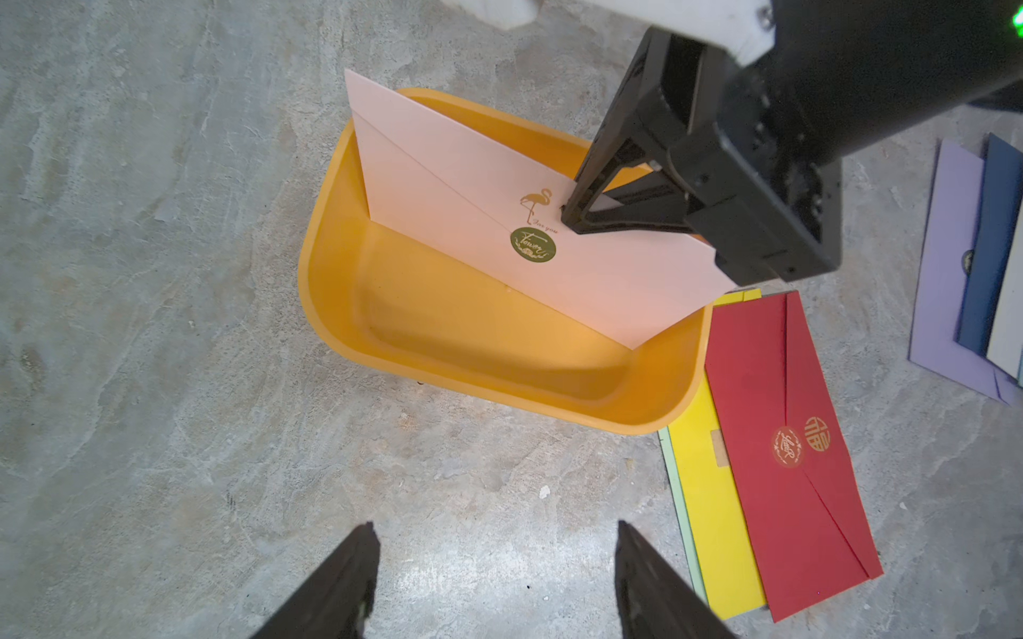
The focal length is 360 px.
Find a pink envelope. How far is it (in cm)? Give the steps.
Position in the image: (456, 191)
Endpoints: (357, 143), (696, 310)
Span in pixels = sqrt((696 - 357)**2 + (310 - 143)**2) = 378 px
True span ~ 22.2 cm
Distance from the camera = focal length * true span / span in pixels = 360 * 22.2 / 378 = 21.1 cm
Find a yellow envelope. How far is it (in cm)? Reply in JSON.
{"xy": [730, 571], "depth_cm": 26.7}
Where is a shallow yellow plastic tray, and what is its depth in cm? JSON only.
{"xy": [421, 318], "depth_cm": 26.1}
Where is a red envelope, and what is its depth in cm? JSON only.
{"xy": [815, 551], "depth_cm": 27.6}
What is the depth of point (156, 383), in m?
0.234
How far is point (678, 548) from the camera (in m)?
0.264
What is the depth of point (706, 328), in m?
0.225
